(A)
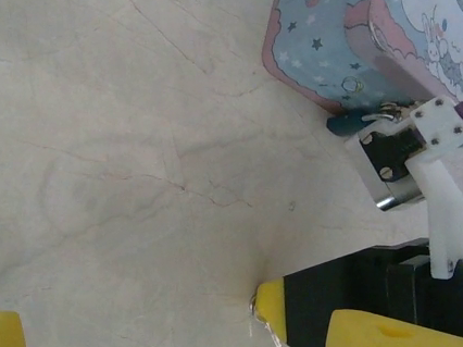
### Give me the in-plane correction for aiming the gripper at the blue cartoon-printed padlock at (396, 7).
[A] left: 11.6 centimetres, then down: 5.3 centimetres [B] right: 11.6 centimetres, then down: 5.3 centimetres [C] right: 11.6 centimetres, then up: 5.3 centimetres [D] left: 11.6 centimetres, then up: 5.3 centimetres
C

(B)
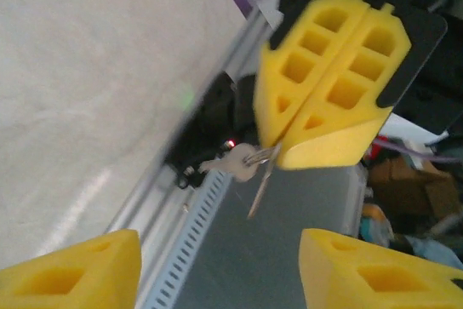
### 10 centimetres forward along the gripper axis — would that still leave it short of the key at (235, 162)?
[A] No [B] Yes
A

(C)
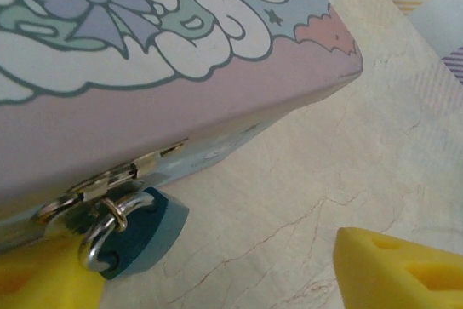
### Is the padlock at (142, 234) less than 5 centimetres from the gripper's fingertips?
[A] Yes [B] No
A

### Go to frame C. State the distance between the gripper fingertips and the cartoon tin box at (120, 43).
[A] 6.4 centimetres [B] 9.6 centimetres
A

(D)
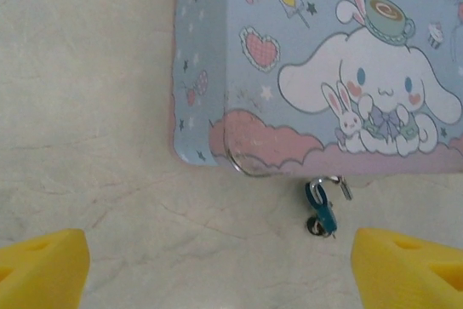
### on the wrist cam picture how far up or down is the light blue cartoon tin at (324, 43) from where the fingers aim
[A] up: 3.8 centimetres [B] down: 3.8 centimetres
A

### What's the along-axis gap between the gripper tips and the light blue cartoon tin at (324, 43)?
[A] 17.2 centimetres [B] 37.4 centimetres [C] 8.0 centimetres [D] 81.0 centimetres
C

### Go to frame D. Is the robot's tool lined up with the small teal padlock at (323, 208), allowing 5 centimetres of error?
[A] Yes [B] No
B

